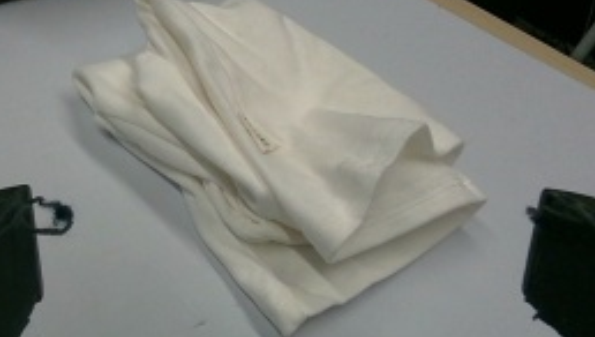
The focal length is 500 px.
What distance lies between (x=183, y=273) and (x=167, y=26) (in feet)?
0.422

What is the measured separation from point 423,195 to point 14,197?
0.651 ft

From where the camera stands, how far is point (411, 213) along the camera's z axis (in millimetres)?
236

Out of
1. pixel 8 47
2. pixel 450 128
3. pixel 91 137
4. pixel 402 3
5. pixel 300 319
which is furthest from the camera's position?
pixel 402 3

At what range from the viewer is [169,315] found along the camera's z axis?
20.0cm

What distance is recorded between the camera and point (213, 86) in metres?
0.234

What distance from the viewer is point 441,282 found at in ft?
0.823

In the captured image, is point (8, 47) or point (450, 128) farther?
point (450, 128)

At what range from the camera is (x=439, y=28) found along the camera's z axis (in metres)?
0.446

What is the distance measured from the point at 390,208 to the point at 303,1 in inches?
9.93

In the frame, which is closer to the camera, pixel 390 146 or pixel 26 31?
pixel 390 146

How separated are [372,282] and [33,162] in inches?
6.79

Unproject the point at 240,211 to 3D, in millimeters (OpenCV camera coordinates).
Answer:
(-26, 19, 224)

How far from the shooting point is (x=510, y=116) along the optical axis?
0.373 metres

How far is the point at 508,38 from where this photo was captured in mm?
507

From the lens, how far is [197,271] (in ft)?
0.715

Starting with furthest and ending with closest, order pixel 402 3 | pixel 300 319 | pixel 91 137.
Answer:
pixel 402 3, pixel 91 137, pixel 300 319

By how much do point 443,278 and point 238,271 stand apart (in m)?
0.104

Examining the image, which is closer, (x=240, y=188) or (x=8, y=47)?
(x=240, y=188)

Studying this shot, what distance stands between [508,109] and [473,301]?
0.589ft

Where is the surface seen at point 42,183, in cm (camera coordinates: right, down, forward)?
(-12.2, 0.7, 22.8)

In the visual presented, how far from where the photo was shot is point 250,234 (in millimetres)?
218

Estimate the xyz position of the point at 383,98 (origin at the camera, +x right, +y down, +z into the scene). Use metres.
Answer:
(0.045, -0.038, 0.276)
